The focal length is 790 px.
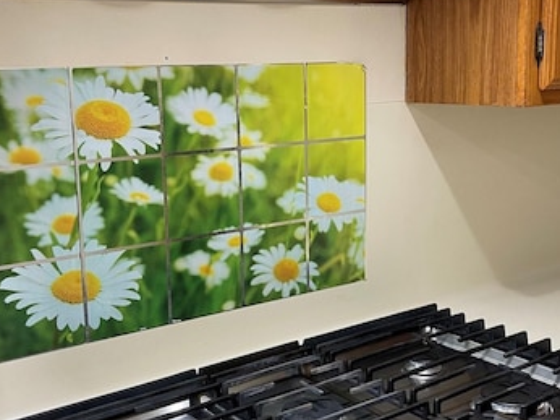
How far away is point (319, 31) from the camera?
4.56 feet

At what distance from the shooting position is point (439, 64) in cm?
143

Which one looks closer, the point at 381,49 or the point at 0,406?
the point at 0,406

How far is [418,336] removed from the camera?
1.43 metres

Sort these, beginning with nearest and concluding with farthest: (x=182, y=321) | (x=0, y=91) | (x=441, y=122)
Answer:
(x=0, y=91), (x=182, y=321), (x=441, y=122)

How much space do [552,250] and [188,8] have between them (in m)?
1.06

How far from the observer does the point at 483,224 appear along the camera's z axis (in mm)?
1695

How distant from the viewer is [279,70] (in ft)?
4.43

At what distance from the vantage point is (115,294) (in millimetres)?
1238

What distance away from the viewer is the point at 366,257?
59.9 inches

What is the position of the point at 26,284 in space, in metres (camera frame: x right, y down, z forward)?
(-0.37, 0.11, 1.16)

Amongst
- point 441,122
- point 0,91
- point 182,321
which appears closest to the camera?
point 0,91

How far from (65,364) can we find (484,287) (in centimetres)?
93

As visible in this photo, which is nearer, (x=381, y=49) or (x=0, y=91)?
(x=0, y=91)

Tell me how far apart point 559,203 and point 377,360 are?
76cm

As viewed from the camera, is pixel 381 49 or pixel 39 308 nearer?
pixel 39 308

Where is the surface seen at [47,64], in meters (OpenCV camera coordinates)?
(-0.33, -0.21, 1.14)

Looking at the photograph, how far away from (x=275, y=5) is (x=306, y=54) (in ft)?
0.33

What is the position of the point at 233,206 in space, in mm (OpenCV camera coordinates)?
(-78, -6, 1336)

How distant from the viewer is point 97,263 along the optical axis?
3.98 ft

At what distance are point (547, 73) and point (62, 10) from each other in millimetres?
767

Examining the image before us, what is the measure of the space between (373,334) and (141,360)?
0.41 metres

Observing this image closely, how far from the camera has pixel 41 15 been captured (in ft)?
3.69
